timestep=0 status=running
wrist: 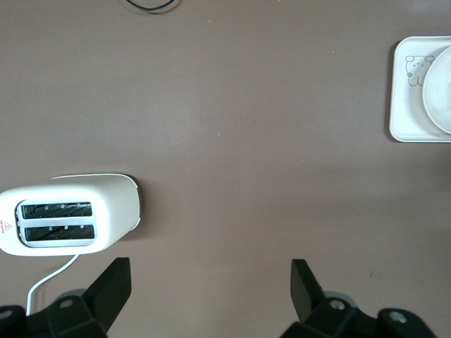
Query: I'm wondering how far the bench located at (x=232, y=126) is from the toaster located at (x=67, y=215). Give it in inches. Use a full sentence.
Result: The straight-line distance between the toaster located at (x=67, y=215) and the bench located at (x=232, y=126) is 14.6 in.
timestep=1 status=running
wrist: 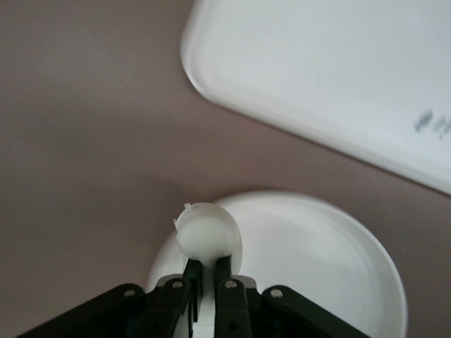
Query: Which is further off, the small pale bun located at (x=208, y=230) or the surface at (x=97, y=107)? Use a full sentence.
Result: Checking the small pale bun located at (x=208, y=230) against the surface at (x=97, y=107), the farther from the camera turns out to be the surface at (x=97, y=107).
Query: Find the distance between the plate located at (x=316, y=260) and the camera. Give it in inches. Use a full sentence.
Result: The camera is separated from the plate located at (x=316, y=260) by 8.7 in.
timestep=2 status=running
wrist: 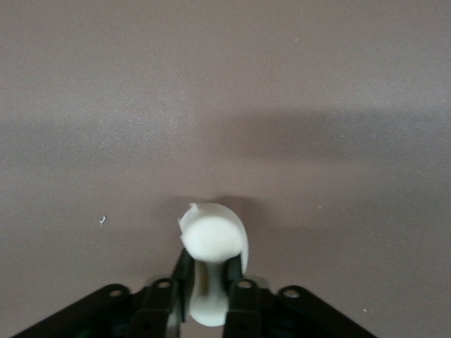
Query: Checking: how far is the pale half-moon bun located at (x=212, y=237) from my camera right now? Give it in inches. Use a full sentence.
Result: The range from the camera to the pale half-moon bun located at (x=212, y=237) is 5.9 in.
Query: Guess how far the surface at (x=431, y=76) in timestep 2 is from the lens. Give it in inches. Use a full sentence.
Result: From the lens, the surface at (x=431, y=76) in timestep 2 is about 6.4 in away.
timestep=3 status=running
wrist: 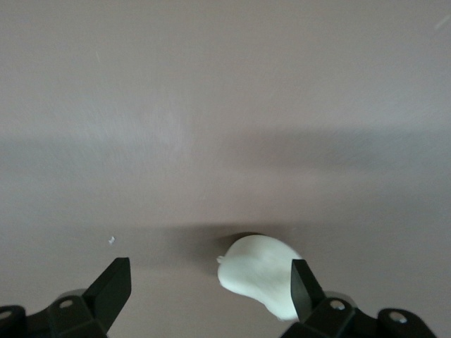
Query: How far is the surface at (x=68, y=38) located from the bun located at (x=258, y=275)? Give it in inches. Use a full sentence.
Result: The 3D distance between the surface at (x=68, y=38) and the bun located at (x=258, y=275) comes to 8.7 in.
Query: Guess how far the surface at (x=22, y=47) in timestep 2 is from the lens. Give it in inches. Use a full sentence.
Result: The surface at (x=22, y=47) in timestep 2 sits 6.7 in from the camera.
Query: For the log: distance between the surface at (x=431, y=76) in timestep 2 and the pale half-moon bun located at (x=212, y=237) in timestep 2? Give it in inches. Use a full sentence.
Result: Taking depth into account, the surface at (x=431, y=76) in timestep 2 and the pale half-moon bun located at (x=212, y=237) in timestep 2 are 6.3 in apart.
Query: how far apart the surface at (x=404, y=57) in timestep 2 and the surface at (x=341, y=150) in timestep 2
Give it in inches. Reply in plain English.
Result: Straight-line distance, the surface at (x=404, y=57) in timestep 2 to the surface at (x=341, y=150) in timestep 2: 2.6 in.
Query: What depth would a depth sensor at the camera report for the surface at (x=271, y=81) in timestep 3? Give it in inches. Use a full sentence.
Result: In camera coordinates, the surface at (x=271, y=81) in timestep 3 has a depth of 7.9 in.
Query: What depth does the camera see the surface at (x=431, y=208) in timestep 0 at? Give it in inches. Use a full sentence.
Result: The distance between the lens and the surface at (x=431, y=208) in timestep 0 is 24.1 in.
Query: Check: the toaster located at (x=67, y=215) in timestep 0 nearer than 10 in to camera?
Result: No
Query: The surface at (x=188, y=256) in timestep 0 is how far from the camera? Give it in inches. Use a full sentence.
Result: From the look of it, the surface at (x=188, y=256) in timestep 0 is 25.2 in from the camera.
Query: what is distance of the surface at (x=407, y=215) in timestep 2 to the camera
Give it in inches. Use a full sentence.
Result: The depth of the surface at (x=407, y=215) in timestep 2 is 6.9 in.
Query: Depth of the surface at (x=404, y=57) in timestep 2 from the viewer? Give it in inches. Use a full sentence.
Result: The surface at (x=404, y=57) in timestep 2 is at a depth of 6.3 in.
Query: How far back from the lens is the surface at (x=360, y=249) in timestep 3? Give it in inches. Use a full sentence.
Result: The scene depth at the surface at (x=360, y=249) in timestep 3 is 8.3 in.
